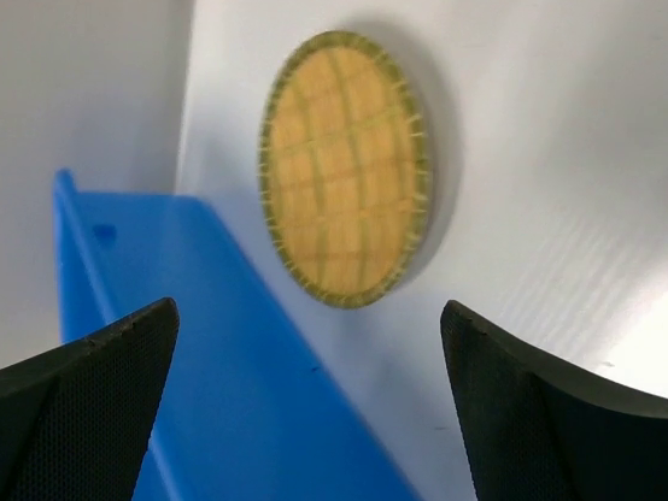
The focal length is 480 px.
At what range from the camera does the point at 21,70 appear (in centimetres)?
46.5

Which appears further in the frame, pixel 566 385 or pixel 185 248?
pixel 185 248

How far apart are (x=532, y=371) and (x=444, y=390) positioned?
0.20 m

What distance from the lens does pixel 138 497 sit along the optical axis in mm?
553

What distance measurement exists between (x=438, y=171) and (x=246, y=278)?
232 mm

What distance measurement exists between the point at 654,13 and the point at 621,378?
0.467ft

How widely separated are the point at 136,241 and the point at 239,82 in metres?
0.17

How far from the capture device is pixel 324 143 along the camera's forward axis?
0.33 metres

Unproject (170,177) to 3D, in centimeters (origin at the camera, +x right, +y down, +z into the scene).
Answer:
(-21.6, -9.7, 62.1)

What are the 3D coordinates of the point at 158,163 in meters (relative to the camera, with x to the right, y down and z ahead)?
(-0.227, -0.113, 0.606)

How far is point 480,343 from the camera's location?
0.363 feet

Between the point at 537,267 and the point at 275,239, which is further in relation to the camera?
the point at 275,239

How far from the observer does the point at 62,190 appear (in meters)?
0.42

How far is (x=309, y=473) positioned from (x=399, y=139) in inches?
8.32

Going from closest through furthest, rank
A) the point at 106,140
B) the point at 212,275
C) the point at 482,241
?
the point at 482,241 < the point at 212,275 < the point at 106,140

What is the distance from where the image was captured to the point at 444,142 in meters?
0.26

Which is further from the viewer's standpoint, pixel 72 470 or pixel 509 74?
pixel 509 74

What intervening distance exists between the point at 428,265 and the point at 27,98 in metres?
0.46

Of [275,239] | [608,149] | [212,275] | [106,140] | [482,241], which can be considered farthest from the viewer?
[106,140]

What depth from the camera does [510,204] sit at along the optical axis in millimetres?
230

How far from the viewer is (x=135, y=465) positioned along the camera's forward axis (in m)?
0.12

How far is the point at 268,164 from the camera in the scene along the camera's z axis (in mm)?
379

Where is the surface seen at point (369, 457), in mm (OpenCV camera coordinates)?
(24, 142, 325)
